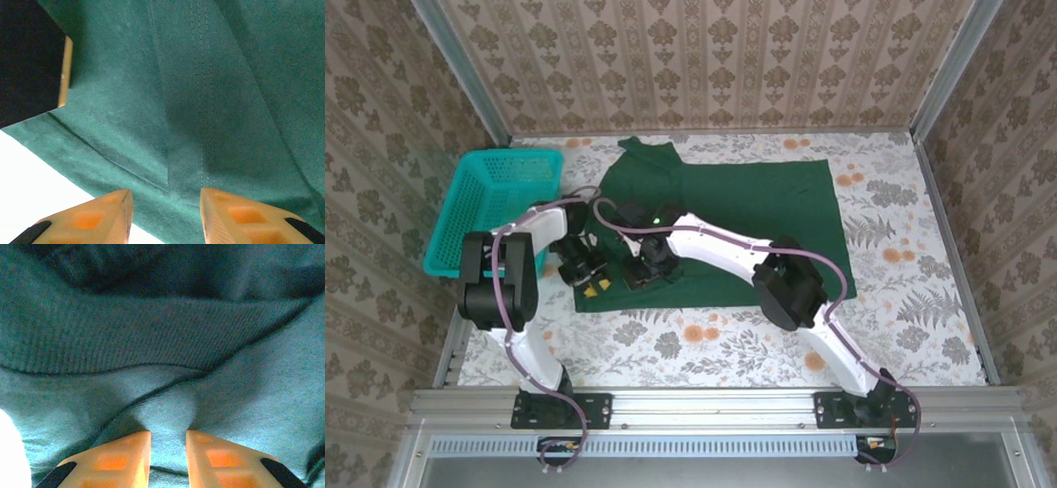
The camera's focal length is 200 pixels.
Measured from the camera, the surface at (193, 54) is 99 mm away.
A string stretched from the surface at (208, 47) to the dark blurred block located at (28, 66) would measure 80 mm.
Along the camera's viewing axis, the dark blurred block located at (28, 66) is 79 mm out.
From where the picture was taken, the surface at (298, 119) is about 97 mm away.
The surface at (67, 210) lies at roughly 70 mm from the camera.
